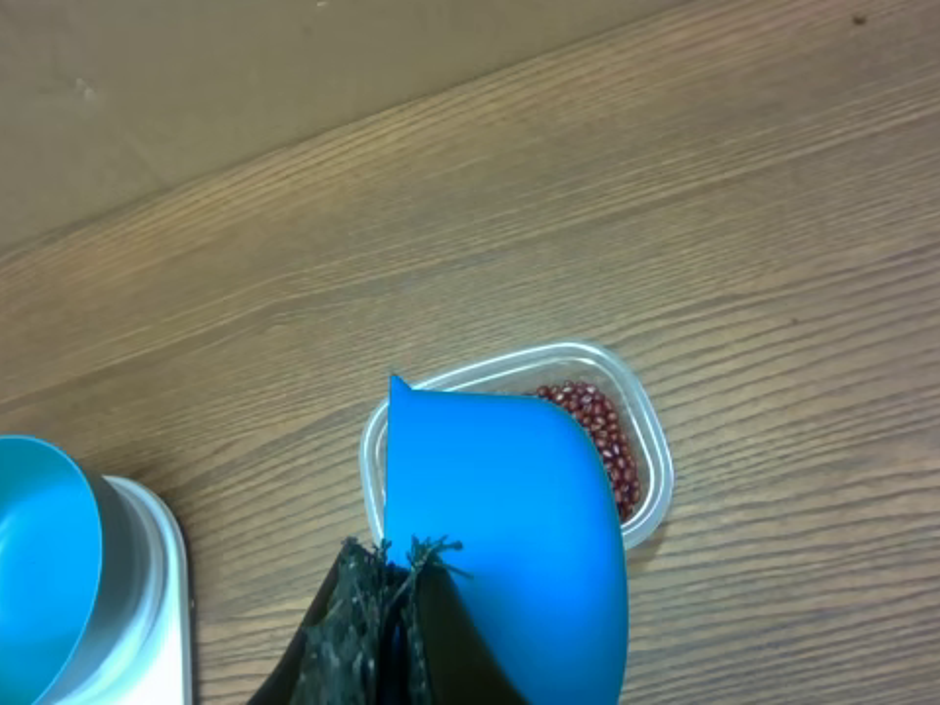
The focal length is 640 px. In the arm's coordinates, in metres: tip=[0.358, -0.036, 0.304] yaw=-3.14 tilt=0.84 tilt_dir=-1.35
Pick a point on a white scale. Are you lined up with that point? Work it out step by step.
White scale: pixel (140, 666)
Where the gripper would land if it went straight down: (530, 600)
Gap right in the picture ≈ -0.242 m
Gap up in the picture ≈ -0.042 m
Picture right, in the arm's axes = (cos(yaw), sin(yaw)) = (cos(-3.14), sin(-3.14)) = (-1.000, -0.002)
Picture up, in the arm's axes = (-sin(yaw), cos(yaw)) = (0.002, -1.000)
Move = gap right · picture right + gap up · picture up = -0.242 · (-1.000, -0.002) + (-0.042) · (0.002, -1.000) = (0.242, 0.042) m
Goal = tip + move = (0.358, -0.036) + (0.242, 0.042) = (0.600, 0.006) m
Distance to move = √(0.242² + 0.042²) = 0.246 m
Lined up (within 0.02 m)? 0.246 ≥ 0.02, so no
